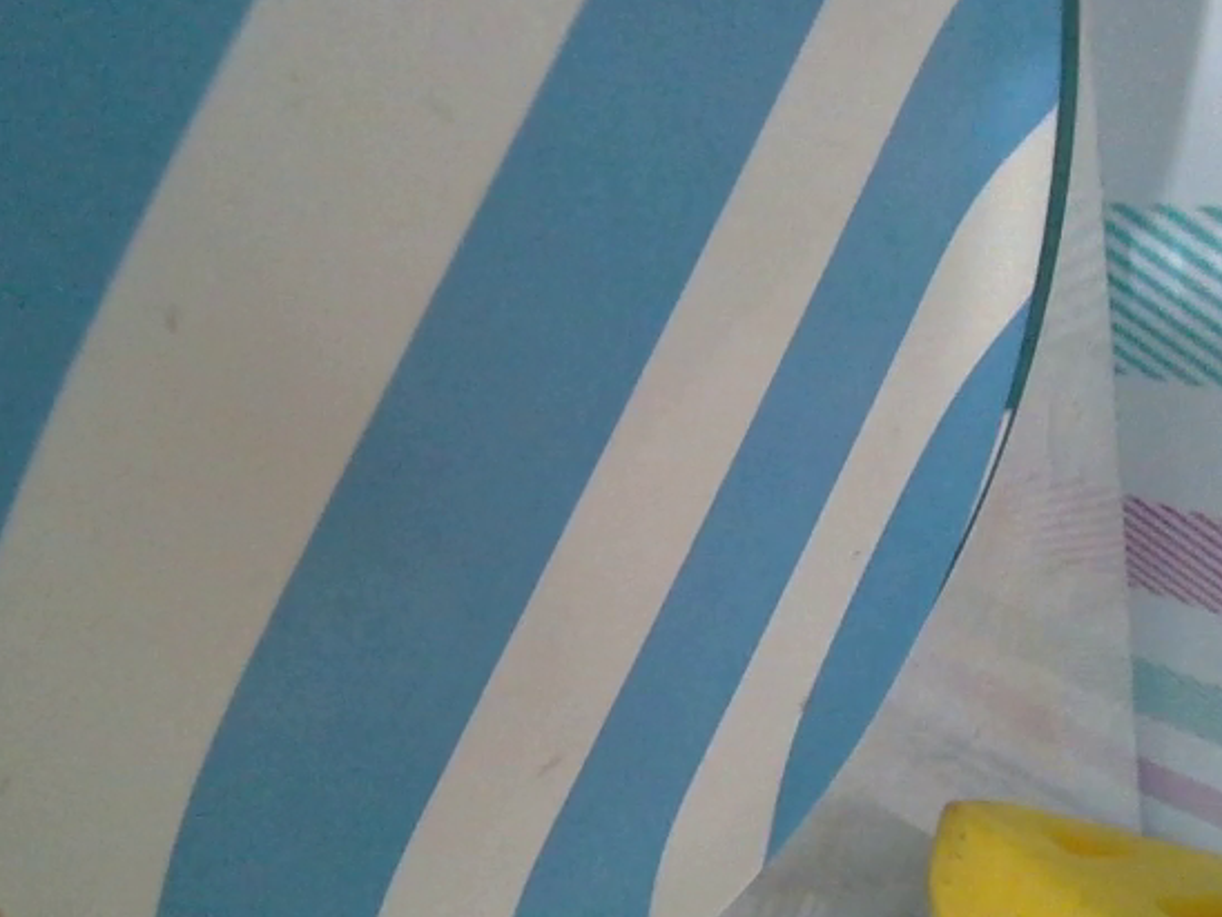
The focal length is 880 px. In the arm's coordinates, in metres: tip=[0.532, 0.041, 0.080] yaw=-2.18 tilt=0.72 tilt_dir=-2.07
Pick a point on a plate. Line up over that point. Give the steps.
Plate: pixel (440, 429)
Spot straight below the gripper: (396, 748)
Error right in the picture ≈ 0.009 m
Error up in the picture ≈ 0.039 m
Picture right, in the arm's axes = (cos(yaw), sin(yaw)) = (cos(-2.18), sin(-2.18)) = (-0.572, -0.820)
Picture up, in the arm's axes = (-sin(yaw), cos(yaw)) = (0.820, -0.572)
Move = error right × picture right + error up × picture up = 0.009 × (-0.572, -0.820) + 0.039 × (0.820, -0.572) = (0.027, -0.030) m
New position = tip + move = (0.532, 0.041) + (0.027, -0.030) = (0.559, 0.011) m
Distance to move = √(0.027² + (-0.030)²) = 0.040 m
Already lined up (within 0.02 m)? 0.040 ≥ 0.02, so no
